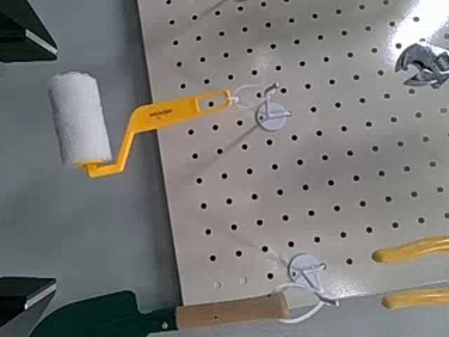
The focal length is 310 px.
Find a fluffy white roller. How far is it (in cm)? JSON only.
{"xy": [83, 138], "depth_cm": 25.2}
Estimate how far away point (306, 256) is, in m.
0.327
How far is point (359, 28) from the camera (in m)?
0.362
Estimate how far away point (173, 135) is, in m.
0.357
